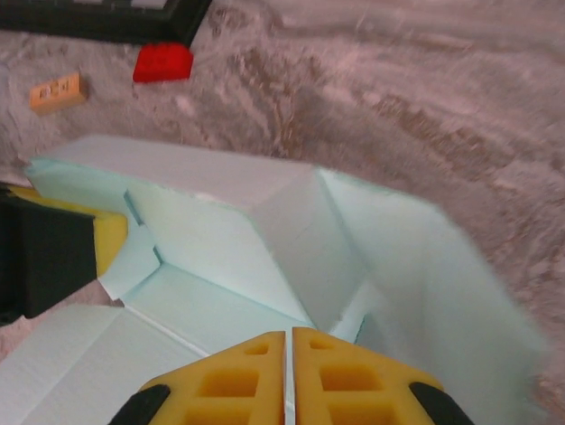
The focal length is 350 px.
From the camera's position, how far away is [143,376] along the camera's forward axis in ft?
0.647

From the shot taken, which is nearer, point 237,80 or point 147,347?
point 147,347

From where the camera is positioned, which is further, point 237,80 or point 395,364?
point 237,80

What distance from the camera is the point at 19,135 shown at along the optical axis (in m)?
0.392

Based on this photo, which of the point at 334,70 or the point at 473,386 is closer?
the point at 473,386

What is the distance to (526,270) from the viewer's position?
0.829 feet

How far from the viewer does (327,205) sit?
0.129 m

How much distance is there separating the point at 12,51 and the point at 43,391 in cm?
44.3

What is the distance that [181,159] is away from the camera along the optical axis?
0.466 ft

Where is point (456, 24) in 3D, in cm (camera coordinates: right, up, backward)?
(17.0, 18.4, -34.1)

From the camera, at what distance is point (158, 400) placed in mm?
60

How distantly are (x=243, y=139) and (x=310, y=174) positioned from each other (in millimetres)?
229

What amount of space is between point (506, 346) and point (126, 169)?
0.856ft

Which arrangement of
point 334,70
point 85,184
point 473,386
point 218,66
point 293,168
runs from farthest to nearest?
point 218,66, point 334,70, point 473,386, point 85,184, point 293,168

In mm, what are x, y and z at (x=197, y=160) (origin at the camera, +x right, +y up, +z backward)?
(-34, 21, -140)

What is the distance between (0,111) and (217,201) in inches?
17.66

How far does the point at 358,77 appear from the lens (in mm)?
339

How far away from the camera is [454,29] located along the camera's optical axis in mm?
339

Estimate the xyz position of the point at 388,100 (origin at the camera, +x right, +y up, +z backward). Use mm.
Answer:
(98, 103, -324)

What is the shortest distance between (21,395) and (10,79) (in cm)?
39.6

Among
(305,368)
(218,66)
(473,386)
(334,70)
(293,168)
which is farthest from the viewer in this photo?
(218,66)

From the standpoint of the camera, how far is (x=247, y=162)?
13.2 centimetres

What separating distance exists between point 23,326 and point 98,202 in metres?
0.187
